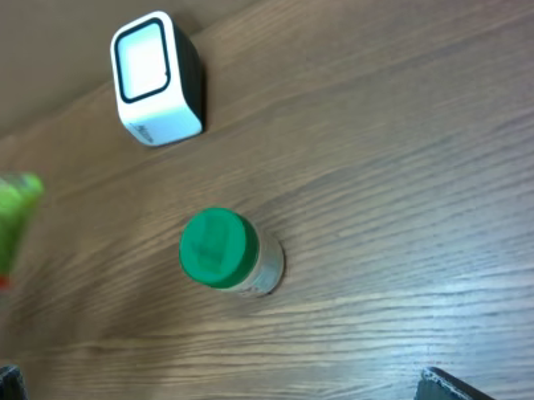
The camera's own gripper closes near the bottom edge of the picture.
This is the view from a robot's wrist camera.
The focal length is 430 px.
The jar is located 0.25 metres from the end effector's fingertips.
